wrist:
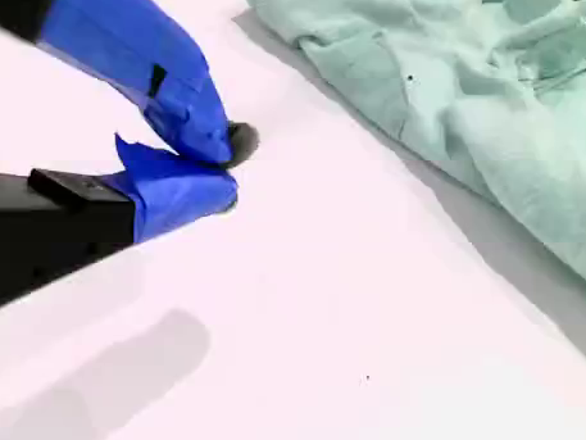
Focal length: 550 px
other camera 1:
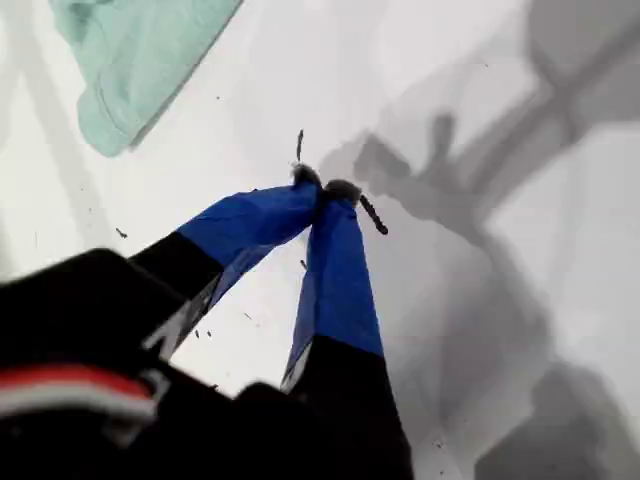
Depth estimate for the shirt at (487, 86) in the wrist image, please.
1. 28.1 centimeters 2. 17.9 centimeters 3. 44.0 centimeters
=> 2
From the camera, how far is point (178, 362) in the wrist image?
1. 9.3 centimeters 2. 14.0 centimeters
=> 2
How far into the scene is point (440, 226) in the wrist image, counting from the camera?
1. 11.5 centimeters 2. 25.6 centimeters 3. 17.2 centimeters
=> 3
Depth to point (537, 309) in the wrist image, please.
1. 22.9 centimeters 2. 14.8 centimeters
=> 2
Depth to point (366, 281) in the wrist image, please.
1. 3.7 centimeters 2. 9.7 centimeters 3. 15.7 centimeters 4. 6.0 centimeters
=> 3
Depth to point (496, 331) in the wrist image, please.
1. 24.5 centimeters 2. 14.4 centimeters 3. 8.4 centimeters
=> 2
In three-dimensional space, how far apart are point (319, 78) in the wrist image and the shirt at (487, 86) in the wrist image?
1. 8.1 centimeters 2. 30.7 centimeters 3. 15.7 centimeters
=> 1
